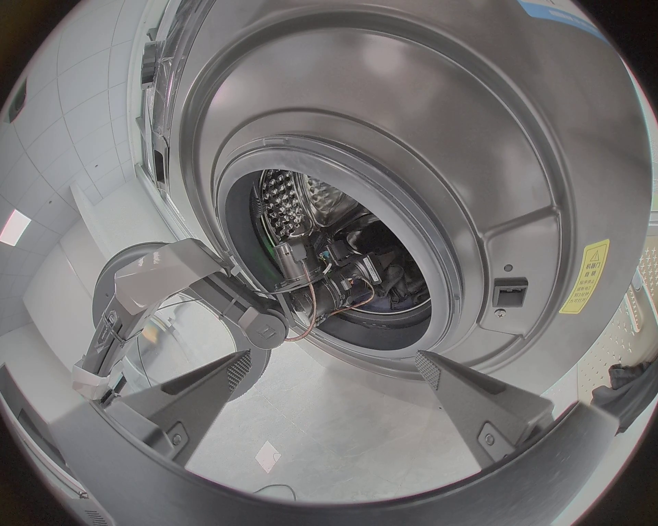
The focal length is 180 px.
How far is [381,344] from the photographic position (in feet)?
0.856

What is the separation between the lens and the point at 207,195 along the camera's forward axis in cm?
19.9

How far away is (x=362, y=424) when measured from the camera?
1.271 feet

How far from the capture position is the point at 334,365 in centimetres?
50.7

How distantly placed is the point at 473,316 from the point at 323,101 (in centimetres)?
16.4

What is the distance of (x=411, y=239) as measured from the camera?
0.094 metres

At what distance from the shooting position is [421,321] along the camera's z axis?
23.5cm

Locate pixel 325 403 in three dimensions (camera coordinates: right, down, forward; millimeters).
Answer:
(-12, 461, 489)

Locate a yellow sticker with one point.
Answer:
[584,276]

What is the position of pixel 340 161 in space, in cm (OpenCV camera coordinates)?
(0.6, -5.3, 8.5)

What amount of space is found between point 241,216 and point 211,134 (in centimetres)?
13.9

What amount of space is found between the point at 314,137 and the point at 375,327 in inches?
11.97

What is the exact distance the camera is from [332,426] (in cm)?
41.7

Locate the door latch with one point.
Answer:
[511, 293]

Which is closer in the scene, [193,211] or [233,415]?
[193,211]

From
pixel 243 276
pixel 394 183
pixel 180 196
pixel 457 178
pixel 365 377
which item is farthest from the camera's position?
pixel 365 377

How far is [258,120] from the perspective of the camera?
0.086 m

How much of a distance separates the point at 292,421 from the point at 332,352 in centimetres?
38.5

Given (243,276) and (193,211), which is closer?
(193,211)
